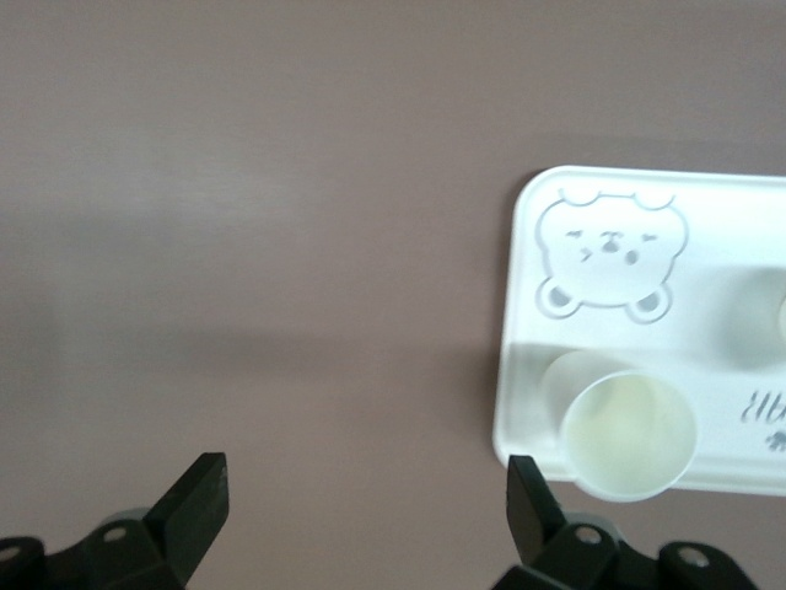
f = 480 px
How far does the hand need to go straight ahead to be even with the tray at pixel <653, 269>? Round it. 17 centimetres
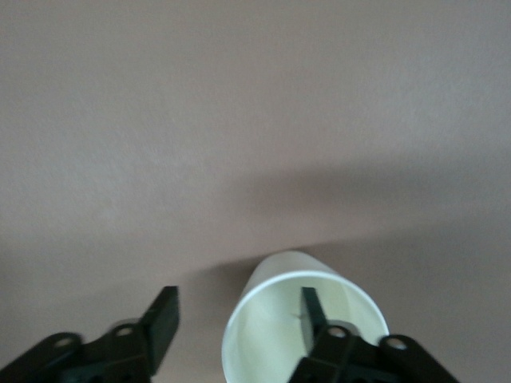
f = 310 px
How far does the hand need to go straight ahead to be even with the cup at pixel <263, 347>? Round it. 3 centimetres
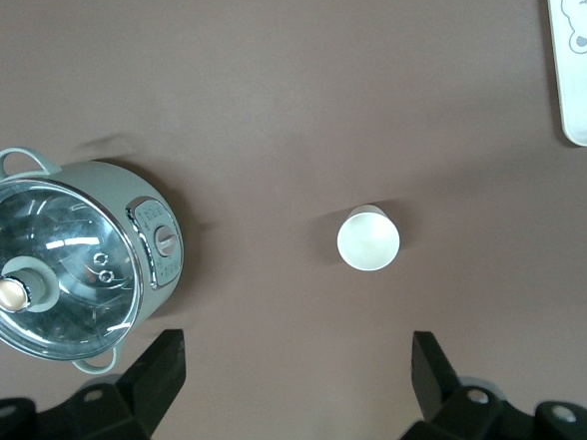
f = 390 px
How far does the hand need to go straight ahead to be even with the cup at pixel <366, 236>? Round it. 32 centimetres
